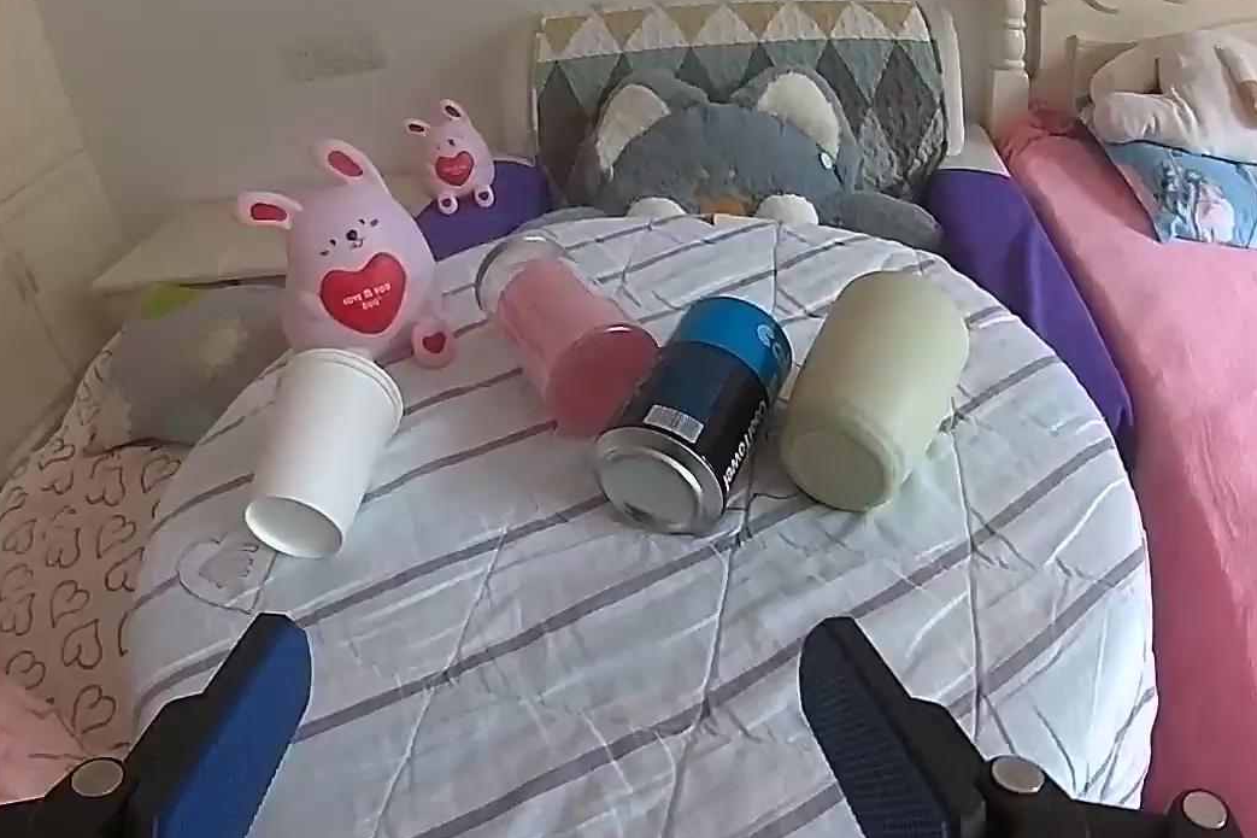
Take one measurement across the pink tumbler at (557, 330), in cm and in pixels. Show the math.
Physical span ~ 5.9 cm
Endpoints: (521, 368), (596, 290)
Span in pixels = sqrt((596 - 521)**2 + (368 - 290)**2) = 108 px
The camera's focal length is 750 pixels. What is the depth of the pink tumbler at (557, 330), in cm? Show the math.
Distance from the camera = focal length * physical span / span in pixels = 750 * 5.9 / 108 = 41.0 cm
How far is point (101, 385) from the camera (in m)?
1.424
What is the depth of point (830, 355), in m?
0.326
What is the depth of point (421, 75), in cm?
141.4
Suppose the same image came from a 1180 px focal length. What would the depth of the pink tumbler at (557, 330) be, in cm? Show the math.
Distance from the camera = focal length * physical span / span in pixels = 1180 * 5.9 / 108 = 64.5 cm
